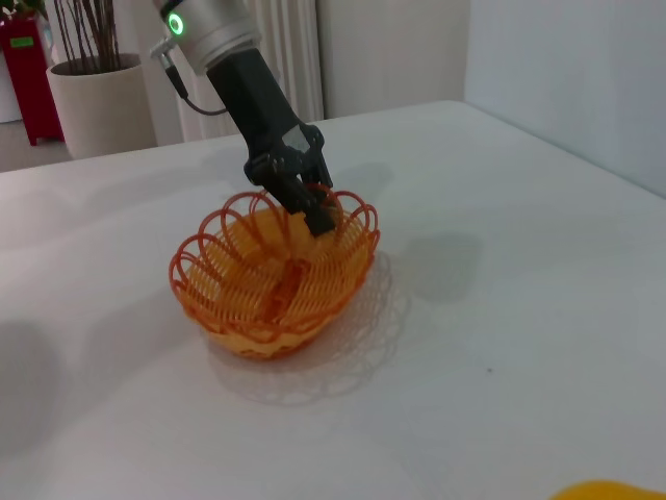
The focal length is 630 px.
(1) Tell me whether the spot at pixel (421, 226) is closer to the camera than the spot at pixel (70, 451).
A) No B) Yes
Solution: A
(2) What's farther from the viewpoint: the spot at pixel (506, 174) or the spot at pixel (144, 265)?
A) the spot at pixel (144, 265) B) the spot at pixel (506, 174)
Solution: B
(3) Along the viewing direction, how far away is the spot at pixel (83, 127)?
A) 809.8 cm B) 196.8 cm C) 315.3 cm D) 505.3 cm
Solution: B
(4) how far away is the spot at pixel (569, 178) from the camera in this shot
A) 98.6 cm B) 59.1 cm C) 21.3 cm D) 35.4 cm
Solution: B
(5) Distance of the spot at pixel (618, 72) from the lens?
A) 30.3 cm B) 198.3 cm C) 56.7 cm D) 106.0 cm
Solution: C
